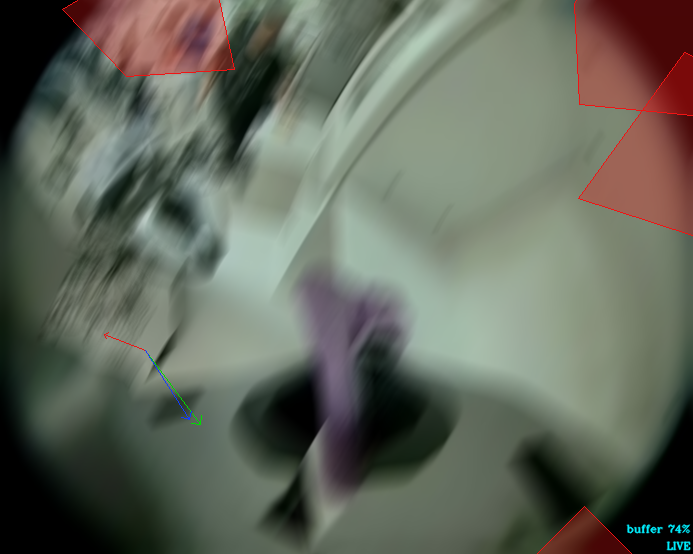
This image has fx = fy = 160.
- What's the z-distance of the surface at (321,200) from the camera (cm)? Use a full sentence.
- The camera is separated from the surface at (321,200) by 53.3 centimeters.
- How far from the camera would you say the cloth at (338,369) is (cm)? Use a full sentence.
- The scene depth at the cloth at (338,369) is 7.9 centimeters.
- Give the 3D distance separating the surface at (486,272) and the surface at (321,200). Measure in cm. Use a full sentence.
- The distance separating the surface at (486,272) and the surface at (321,200) is roughly 51.4 centimeters.
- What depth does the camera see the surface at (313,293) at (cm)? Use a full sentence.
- In this image, the depth of the surface at (313,293) is roughly 9.3 centimeters.
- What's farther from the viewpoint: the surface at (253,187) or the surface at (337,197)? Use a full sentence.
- Comparing how far the surface at (253,187) and the surface at (337,197) are from the camera, the farther is the surface at (253,187).
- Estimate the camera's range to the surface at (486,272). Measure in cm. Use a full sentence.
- Measured from the camera, the surface at (486,272) is 23.1 centimeters away.
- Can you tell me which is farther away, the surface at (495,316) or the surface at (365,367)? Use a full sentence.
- When the surface at (495,316) and the surface at (365,367) are compared by camera distance, the farther is the surface at (495,316).
